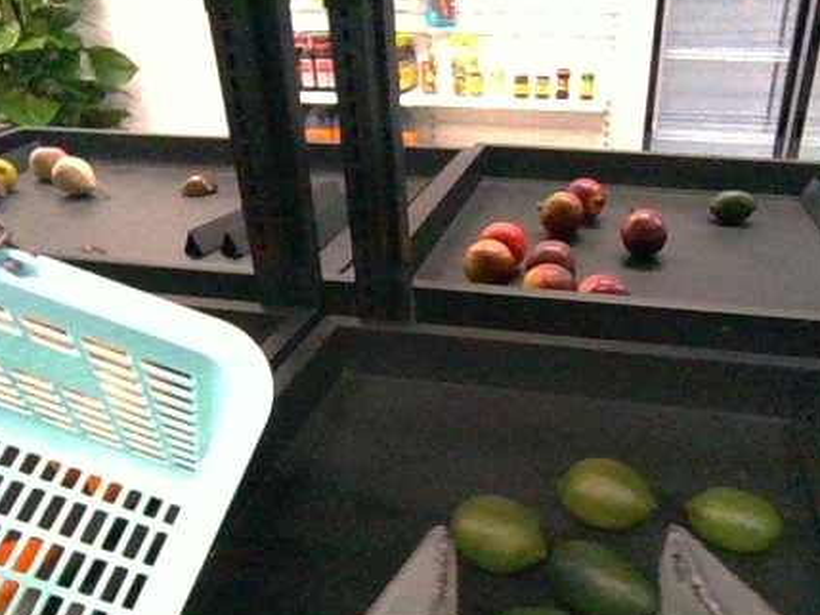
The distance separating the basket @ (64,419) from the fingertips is 42.6 cm.
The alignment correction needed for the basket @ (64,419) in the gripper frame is 25.3 cm left and 17.5 cm down.
